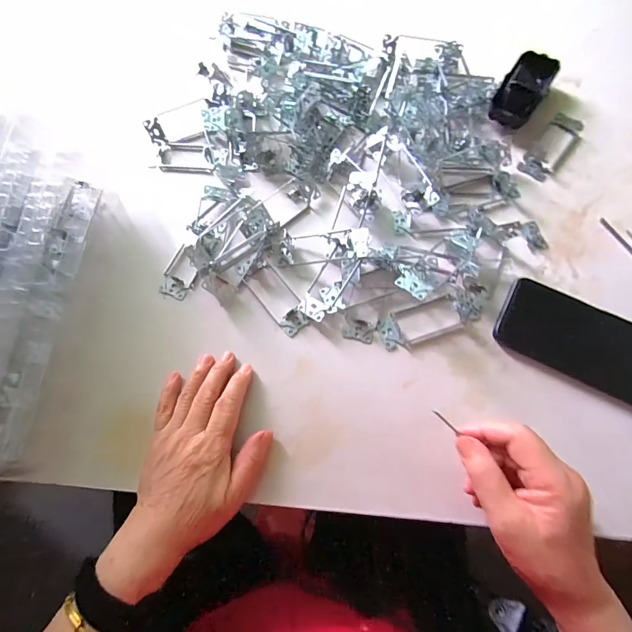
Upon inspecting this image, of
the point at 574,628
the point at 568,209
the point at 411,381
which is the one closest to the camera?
the point at 574,628

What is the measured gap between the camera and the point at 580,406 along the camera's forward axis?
0.339 metres

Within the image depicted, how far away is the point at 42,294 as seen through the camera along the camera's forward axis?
34.7 cm

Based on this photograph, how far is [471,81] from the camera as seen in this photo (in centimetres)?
44.2

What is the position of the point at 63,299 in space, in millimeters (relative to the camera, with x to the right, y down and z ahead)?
(-260, -16, 361)

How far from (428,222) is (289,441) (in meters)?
0.285

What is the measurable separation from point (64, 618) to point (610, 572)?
2.168 feet

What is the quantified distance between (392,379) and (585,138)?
387 millimetres

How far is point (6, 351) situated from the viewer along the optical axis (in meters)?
0.323

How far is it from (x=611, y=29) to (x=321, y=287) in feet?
1.791

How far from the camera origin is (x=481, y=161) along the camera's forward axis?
1.417 feet

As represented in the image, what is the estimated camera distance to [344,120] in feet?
1.477

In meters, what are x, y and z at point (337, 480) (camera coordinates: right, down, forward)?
(0.020, 0.155, 0.331)

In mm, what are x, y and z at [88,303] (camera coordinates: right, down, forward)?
(-244, -14, 375)

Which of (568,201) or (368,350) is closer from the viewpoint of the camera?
(368,350)

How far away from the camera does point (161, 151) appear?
1.506 feet

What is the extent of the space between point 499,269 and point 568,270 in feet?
0.244

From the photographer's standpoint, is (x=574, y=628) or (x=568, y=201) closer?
(x=574, y=628)

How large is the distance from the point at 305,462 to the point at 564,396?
0.860 feet

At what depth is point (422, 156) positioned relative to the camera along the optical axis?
41.8 centimetres

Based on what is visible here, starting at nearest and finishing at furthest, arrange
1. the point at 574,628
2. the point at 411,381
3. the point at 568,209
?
the point at 574,628 → the point at 411,381 → the point at 568,209

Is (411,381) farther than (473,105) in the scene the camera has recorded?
No

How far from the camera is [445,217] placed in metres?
0.408
